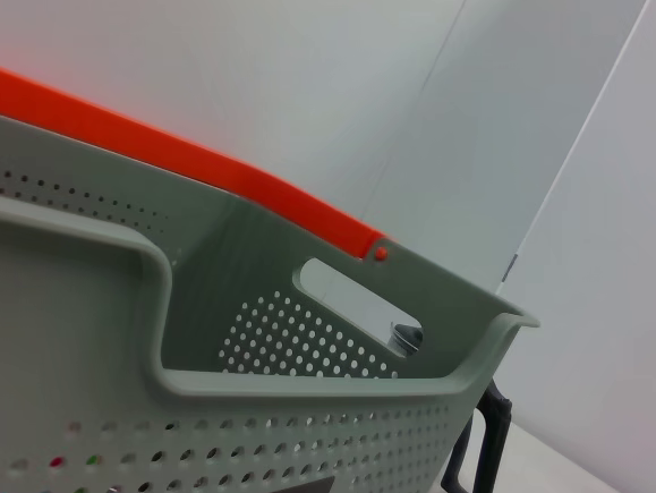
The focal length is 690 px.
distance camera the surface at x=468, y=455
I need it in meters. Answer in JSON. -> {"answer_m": 0.674}
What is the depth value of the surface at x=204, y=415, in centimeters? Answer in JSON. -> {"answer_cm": 19.9}
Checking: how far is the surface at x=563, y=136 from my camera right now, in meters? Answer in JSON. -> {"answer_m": 0.909}
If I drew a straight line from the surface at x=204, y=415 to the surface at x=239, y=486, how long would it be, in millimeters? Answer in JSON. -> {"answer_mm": 41}
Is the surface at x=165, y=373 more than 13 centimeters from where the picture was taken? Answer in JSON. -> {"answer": true}
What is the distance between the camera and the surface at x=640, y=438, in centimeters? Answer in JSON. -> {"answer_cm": 84.8}
